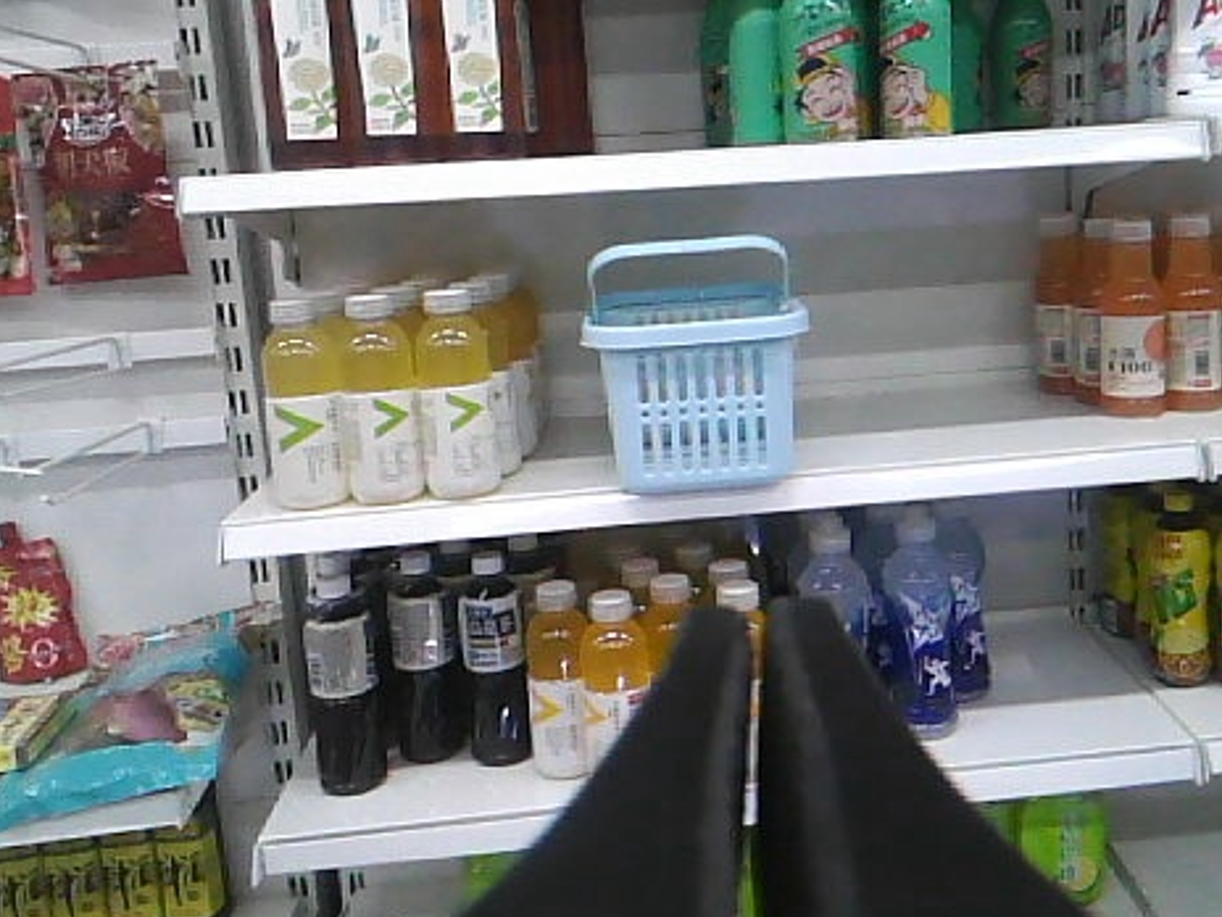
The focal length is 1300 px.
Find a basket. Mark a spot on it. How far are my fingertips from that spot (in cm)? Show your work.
Where the fingertips would meet: at (759, 696), depth ≈ 12.0 cm
Basket: at (696, 367), depth ≈ 109.9 cm
Forward = object depth − fingertip depth = 109.9 − 12.0 = 97.9 cm
Right of the fingertips ≈ -5.1 cm
Down from the fingertips ≈ -3.4 cm
Straight-line distance = √(forward² + right² + down²) = √(97.9² + (-5.1)² + (-3.4)²) = 98.1 cm
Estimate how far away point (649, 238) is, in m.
1.469
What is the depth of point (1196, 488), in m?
1.368
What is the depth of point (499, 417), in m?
1.194
